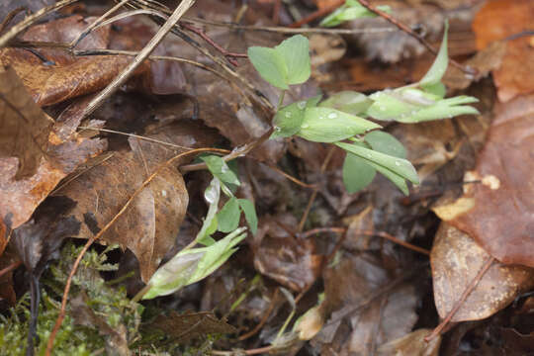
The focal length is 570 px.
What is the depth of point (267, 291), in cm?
17.7
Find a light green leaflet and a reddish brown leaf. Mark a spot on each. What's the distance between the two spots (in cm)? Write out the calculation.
Light green leaflet: pixel (193, 265), depth ≈ 13.1 cm
Reddish brown leaf: pixel (148, 206), depth ≈ 14.4 cm
Gap across the image ≈ 1.8 cm
Depth gap = 14.4 − 13.1 = 1.3 cm
Total distance = √(gap across the image² + depth gap²) = √(1.8² + 1.3²) = 2.2 cm
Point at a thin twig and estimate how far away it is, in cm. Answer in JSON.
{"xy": [288, 29], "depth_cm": 18.4}
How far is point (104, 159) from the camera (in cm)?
14.5
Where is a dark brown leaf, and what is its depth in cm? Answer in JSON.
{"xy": [191, 325], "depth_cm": 14.7}
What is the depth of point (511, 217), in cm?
17.4
